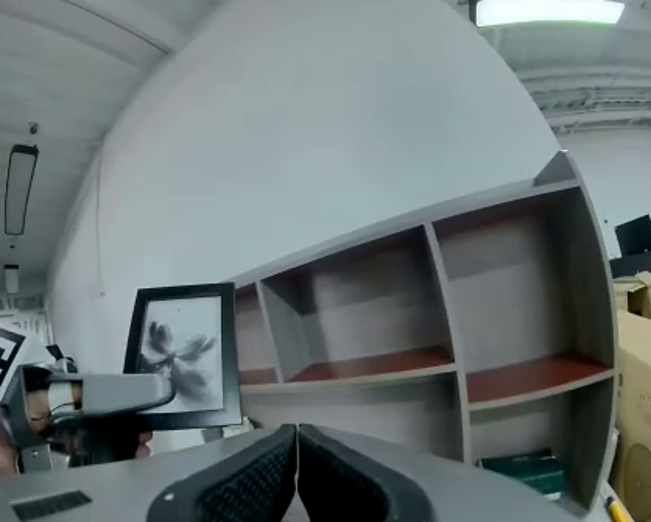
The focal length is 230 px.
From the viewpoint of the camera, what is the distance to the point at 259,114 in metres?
0.668

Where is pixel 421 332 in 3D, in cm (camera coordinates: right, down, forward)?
(19.3, 13.6, 44.2)

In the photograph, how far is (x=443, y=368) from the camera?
12.09 inches

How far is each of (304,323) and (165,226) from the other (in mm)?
686

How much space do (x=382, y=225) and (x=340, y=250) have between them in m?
0.152

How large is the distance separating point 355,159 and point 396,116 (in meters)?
0.140

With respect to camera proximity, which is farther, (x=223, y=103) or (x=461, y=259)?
(x=223, y=103)

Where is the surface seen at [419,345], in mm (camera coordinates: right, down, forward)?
(192, 161, 438)

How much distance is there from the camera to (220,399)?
16.7 cm

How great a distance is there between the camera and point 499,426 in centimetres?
34.9

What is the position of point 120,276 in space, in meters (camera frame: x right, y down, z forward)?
(-1.034, 0.036, 0.942)

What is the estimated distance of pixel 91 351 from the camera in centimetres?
112.8

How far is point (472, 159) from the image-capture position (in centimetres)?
44.5

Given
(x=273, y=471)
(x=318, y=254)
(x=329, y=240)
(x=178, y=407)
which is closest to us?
(x=273, y=471)

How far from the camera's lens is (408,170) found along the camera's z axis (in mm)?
490

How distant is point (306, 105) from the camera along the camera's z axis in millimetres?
609

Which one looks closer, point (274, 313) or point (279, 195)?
point (274, 313)

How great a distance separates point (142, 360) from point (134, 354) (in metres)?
0.011

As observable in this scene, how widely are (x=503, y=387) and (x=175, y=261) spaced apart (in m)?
0.964

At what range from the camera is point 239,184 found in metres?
0.663

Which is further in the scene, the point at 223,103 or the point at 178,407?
the point at 223,103

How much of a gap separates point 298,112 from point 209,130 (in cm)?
36.7

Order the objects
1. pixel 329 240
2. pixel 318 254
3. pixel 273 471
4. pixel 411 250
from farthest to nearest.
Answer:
pixel 329 240
pixel 411 250
pixel 318 254
pixel 273 471
